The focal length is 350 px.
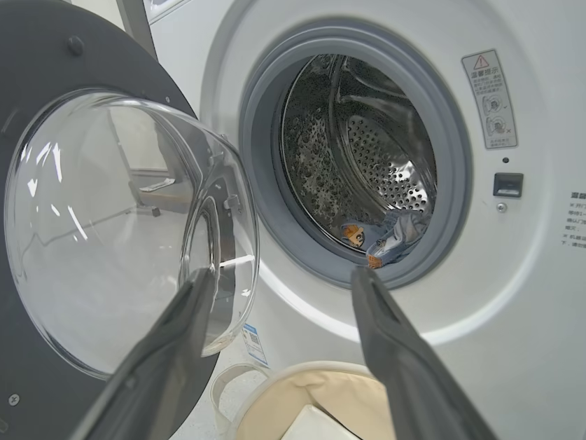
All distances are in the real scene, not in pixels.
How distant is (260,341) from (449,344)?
0.42 meters

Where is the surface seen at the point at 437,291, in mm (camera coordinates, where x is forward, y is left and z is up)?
(408, -170, -84)

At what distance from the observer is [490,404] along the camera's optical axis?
392mm

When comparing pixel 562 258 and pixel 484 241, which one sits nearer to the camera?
pixel 562 258

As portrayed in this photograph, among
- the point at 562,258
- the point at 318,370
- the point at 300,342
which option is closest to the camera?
the point at 562,258

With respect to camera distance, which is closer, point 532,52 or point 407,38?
point 532,52

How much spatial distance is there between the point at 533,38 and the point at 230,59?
359 mm

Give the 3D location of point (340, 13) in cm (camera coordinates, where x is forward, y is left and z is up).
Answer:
(35.1, -4.8, 20.9)

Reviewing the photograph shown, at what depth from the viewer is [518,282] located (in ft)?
1.07

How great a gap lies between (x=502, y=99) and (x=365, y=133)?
1.503 ft

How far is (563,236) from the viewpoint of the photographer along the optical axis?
0.28 m

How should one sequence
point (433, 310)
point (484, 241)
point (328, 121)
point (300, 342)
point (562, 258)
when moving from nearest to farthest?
point (562, 258) → point (484, 241) → point (433, 310) → point (300, 342) → point (328, 121)

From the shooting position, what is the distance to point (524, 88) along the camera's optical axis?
0.27 meters

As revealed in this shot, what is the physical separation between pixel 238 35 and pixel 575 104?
1.241 feet

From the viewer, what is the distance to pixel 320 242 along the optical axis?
58.0cm

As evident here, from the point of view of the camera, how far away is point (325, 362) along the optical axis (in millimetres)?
504

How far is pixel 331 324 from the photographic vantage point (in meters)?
0.55

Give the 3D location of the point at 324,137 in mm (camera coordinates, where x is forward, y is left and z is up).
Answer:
(778, -69, 185)

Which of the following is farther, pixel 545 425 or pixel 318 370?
pixel 318 370

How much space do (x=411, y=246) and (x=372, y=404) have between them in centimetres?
22.9

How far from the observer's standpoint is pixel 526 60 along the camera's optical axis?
0.26 m

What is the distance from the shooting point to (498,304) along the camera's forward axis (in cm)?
35.1

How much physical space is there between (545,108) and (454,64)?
0.274 ft
